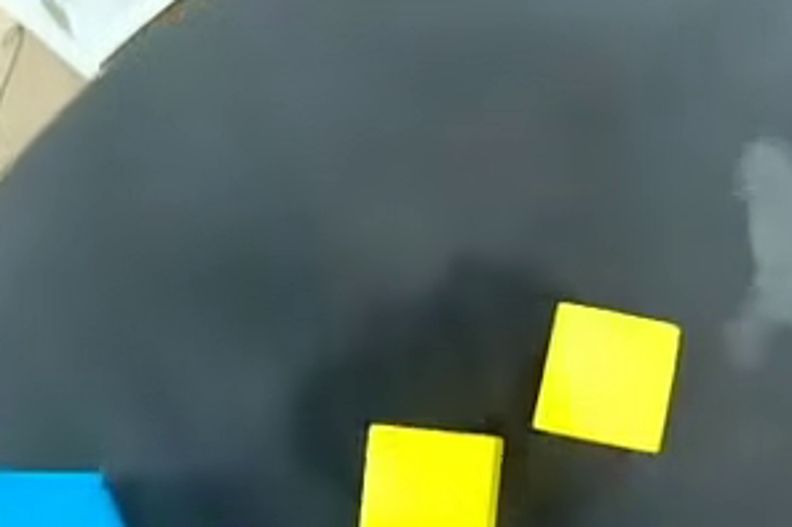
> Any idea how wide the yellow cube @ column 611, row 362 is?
I'd estimate 3.0 centimeters.
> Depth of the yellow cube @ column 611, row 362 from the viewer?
Estimated at 12.7 centimeters.
